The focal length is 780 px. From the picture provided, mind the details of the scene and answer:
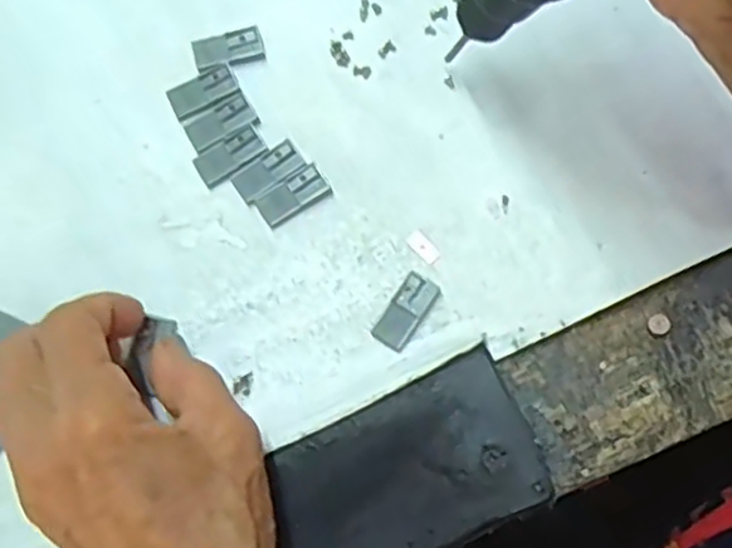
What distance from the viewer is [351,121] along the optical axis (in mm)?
304

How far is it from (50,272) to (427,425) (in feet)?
0.494

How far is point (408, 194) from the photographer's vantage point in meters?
0.297

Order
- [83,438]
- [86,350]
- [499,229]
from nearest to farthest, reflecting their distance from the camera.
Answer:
[83,438] → [86,350] → [499,229]

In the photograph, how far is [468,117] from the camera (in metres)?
0.302

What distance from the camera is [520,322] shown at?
0.281 m

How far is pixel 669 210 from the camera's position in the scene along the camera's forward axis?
0.286 m

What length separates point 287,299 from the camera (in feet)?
0.954

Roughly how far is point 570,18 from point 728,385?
15.2cm

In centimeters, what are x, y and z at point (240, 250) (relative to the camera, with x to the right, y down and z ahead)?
(-4.7, -0.9, 29.6)

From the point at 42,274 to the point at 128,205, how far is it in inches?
1.61

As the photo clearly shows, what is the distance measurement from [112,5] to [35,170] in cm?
7.6

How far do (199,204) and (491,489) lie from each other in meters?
0.150

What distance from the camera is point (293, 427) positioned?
26.4cm

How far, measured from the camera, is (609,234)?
28.5cm

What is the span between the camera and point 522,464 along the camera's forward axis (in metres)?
0.263

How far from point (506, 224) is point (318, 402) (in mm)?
95

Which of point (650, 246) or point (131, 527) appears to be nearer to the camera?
point (131, 527)

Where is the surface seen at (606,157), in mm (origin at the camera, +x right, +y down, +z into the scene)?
(90, -44, 293)

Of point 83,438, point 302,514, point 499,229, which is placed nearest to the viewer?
point 83,438

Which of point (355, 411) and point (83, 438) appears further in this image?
point (355, 411)

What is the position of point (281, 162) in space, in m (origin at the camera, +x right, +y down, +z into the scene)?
(-0.033, -0.043, 0.302)

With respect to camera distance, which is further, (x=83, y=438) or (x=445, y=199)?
(x=445, y=199)
